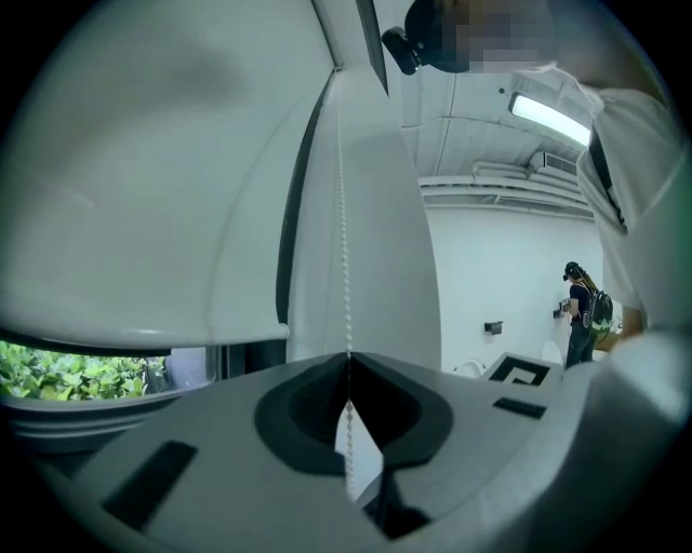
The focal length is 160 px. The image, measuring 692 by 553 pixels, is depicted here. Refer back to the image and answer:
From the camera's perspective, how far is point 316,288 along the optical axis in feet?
0.836

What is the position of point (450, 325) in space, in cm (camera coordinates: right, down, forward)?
(110.5, 55.3, 153.3)

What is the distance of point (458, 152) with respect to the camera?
1.347 m

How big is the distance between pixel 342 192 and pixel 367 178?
0.185ft

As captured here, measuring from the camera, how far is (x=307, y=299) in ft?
0.832

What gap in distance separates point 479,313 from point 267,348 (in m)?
2.060

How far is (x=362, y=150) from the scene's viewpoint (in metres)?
0.311

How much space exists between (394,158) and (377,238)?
191mm

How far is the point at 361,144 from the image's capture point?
319 millimetres

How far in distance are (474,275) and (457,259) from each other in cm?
26.9

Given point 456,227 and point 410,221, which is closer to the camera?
point 410,221

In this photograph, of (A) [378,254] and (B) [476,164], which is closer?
(A) [378,254]

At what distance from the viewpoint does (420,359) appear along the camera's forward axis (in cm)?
19.1

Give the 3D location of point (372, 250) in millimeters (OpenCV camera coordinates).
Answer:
(39, -37, 247)

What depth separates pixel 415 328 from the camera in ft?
0.664

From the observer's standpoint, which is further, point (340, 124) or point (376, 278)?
point (340, 124)

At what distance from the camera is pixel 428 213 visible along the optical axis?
1893 mm
